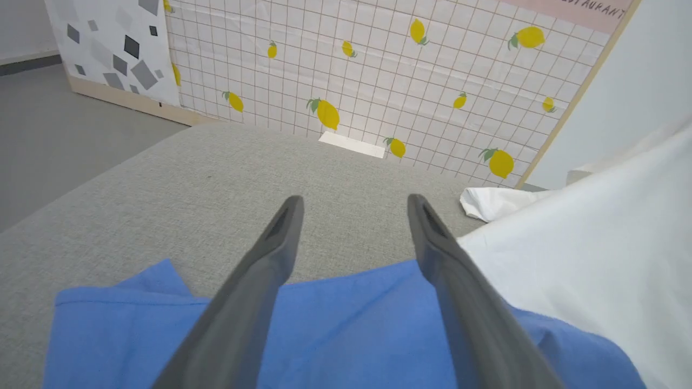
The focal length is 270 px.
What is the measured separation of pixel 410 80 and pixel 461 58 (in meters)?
0.149

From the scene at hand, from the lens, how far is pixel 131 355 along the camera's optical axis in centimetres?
14.5

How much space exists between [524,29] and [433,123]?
1.081ft

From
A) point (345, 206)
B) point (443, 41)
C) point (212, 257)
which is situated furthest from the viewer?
point (443, 41)

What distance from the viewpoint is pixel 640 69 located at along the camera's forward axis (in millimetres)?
792

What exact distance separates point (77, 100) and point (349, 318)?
1.542 m

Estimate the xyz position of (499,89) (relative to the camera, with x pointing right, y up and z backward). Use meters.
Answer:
(0.444, 0.274, -0.759)

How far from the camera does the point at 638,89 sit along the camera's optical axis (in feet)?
2.700

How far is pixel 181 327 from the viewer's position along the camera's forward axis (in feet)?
0.528

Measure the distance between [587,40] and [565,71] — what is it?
8.1cm

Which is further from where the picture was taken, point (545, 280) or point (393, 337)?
point (545, 280)

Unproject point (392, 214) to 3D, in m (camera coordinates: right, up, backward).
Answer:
(0.053, -0.033, -0.302)

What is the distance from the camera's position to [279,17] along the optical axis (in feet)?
2.559

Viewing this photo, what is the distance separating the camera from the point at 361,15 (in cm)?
73.5

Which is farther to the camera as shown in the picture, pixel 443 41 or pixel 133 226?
pixel 443 41

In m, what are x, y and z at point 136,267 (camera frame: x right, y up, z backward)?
(-0.159, -0.063, -0.198)

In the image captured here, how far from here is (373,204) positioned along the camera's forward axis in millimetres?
310

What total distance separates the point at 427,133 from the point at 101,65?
4.185 feet

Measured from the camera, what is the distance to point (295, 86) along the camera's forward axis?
2.915 ft

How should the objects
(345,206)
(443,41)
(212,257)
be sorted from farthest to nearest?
(443,41), (345,206), (212,257)

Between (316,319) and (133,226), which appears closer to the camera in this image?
(316,319)

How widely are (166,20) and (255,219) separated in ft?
3.167

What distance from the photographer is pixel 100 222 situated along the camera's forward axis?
22.4 cm
